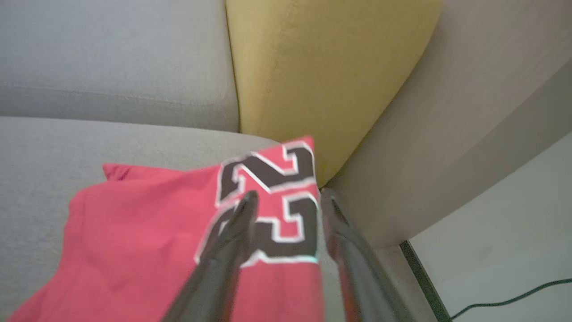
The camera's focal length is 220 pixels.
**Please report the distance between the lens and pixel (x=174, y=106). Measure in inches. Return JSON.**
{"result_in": 16.8}

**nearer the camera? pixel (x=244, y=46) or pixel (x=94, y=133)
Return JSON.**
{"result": "pixel (x=94, y=133)"}

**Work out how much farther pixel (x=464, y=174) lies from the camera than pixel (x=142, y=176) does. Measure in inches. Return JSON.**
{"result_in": 9.4}

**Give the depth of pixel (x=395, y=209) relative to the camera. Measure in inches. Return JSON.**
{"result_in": 20.5}

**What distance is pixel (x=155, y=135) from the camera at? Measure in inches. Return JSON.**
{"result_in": 12.9}

